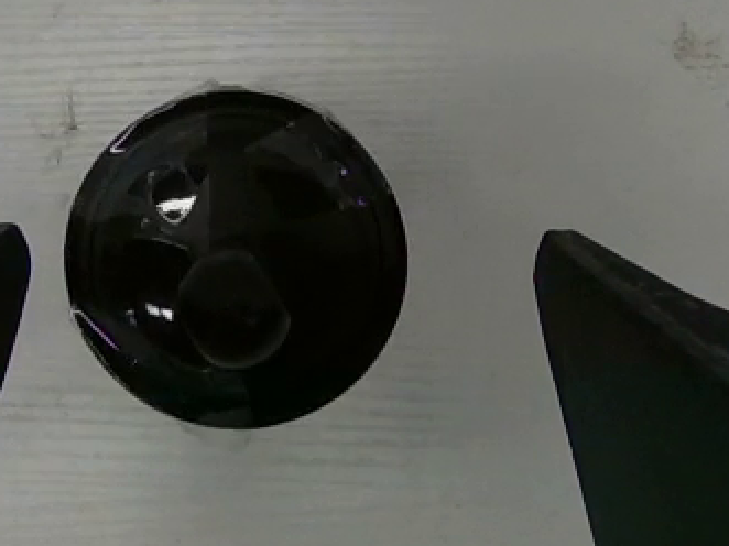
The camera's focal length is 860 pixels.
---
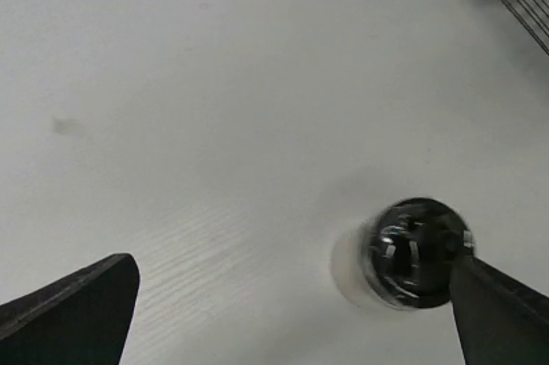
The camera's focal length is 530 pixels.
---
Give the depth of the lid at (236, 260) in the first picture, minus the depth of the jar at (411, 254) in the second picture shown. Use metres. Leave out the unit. -0.155
